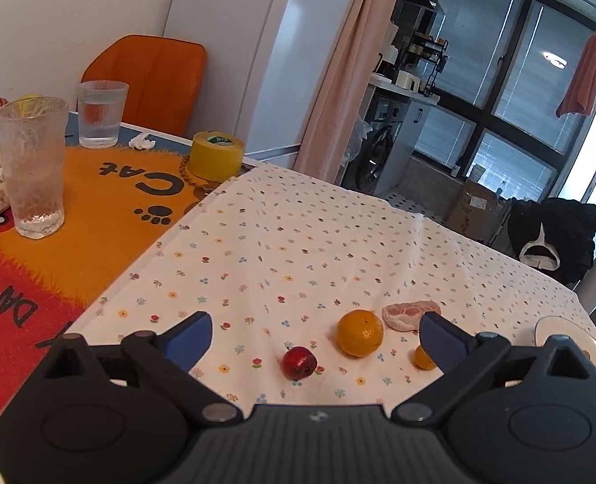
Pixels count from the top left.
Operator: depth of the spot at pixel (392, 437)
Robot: ~5.2 centimetres
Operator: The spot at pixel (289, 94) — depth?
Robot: ~100.1 centimetres
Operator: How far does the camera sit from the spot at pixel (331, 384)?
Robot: ~23.4 centimetres
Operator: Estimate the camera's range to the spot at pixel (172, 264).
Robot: ~28.7 centimetres
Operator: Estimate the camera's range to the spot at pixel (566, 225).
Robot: ~98.2 centimetres
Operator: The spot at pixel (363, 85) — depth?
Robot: ~119.8 centimetres
